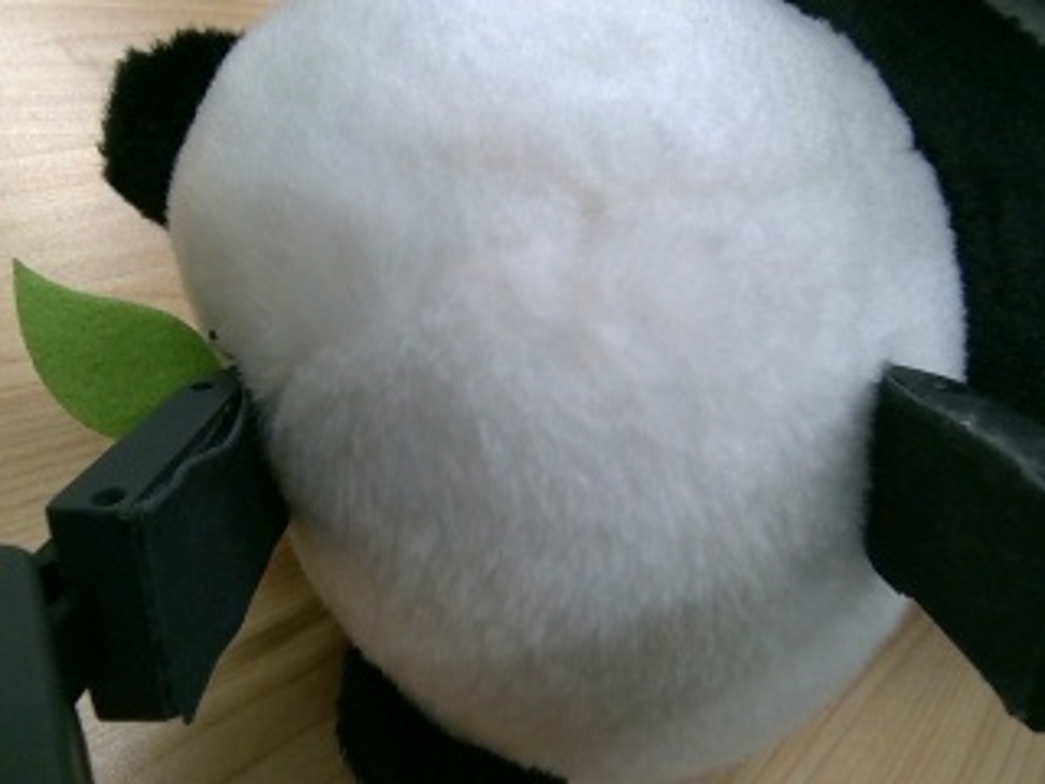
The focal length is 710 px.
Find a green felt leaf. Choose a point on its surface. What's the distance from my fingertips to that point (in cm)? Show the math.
Where the fingertips would meet: at (550, 439), depth ≈ 11.4 cm
Green felt leaf: at (99, 351), depth ≈ 10.8 cm
Ahead = object depth − fingertip depth = 10.8 − 11.4 = -0.6 cm
Right of the fingertips ≈ -7.0 cm
Down from the fingertips ≈ -1.4 cm
Distance = √(ahead² + right² + down²) = √((-0.6)² + (-7.0)² + (-1.4)²) = 7.2 cm
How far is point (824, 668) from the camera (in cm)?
9.2
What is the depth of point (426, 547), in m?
0.081
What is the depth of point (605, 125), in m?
0.079
